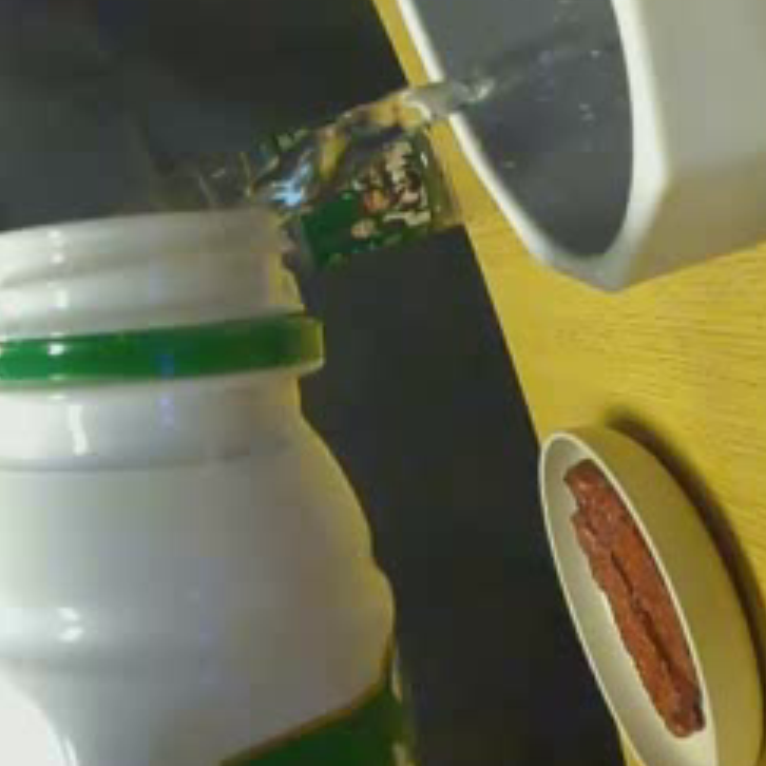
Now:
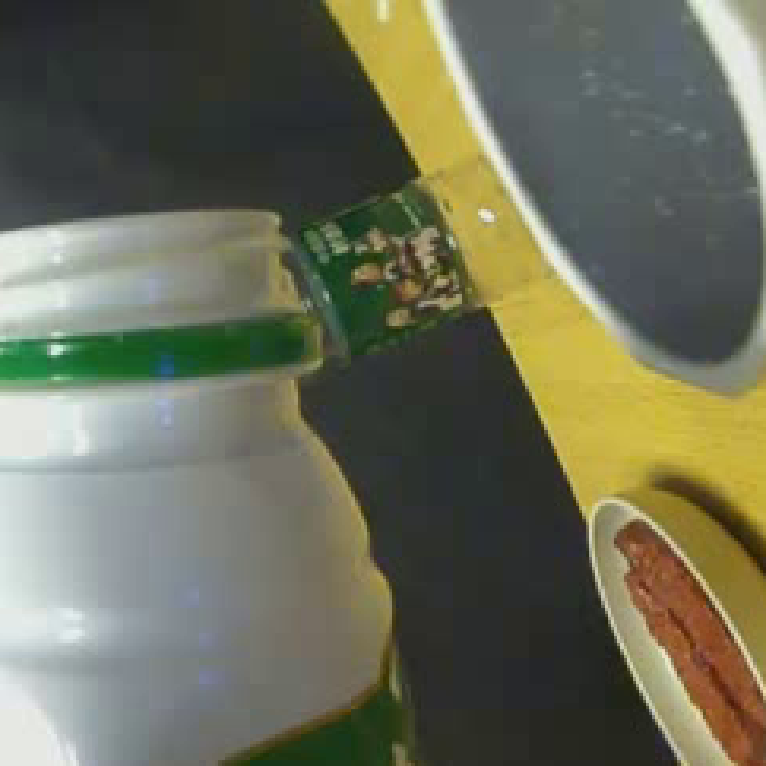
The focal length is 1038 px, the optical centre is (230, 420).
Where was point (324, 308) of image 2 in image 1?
[298, 238]
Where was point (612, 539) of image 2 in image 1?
[562, 476]
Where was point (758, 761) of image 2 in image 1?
[684, 717]
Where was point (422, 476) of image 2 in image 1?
[387, 399]
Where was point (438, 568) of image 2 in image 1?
[393, 492]
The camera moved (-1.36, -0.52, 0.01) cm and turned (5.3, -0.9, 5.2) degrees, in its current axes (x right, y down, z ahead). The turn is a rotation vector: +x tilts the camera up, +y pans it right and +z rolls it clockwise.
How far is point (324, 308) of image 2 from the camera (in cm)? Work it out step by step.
Same point in image 1: (298, 238)
Lens distortion: too large to triangulate
Depth by eye ≈ 38.2 cm
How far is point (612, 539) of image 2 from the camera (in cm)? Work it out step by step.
Same point in image 1: (562, 476)
Lens distortion: too large to triangulate
Depth by eye ≈ 41.8 cm
